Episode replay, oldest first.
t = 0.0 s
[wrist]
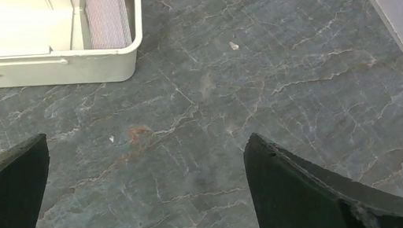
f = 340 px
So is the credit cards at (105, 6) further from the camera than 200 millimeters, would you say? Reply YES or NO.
YES
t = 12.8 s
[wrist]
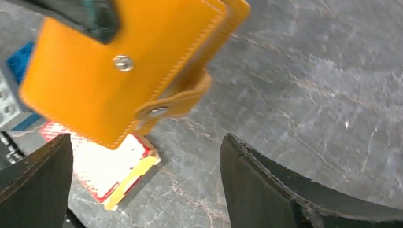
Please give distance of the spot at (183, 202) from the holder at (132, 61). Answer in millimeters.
173 millimeters
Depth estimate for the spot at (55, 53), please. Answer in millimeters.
157 millimeters
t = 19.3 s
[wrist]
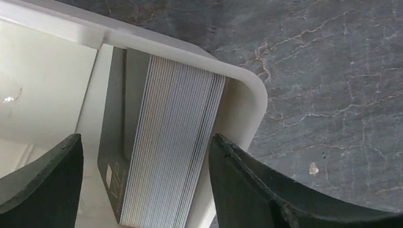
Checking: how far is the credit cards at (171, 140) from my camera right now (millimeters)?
143 millimeters
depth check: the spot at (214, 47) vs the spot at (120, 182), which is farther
The spot at (214, 47)
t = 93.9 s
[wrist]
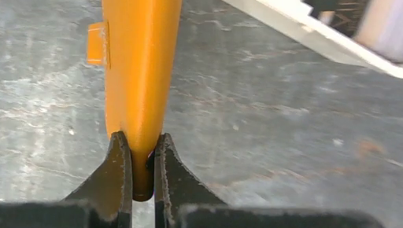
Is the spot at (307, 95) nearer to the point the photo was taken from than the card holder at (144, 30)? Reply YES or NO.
NO
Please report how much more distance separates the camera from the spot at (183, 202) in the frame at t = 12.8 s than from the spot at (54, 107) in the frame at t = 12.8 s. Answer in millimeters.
126 millimeters
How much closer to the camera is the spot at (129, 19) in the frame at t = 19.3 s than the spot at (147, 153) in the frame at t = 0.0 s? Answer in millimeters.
109 millimeters
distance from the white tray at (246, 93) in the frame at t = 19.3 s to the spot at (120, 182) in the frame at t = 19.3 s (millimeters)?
72 millimeters
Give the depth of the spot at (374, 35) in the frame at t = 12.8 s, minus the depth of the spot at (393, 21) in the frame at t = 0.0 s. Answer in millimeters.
-113 millimeters
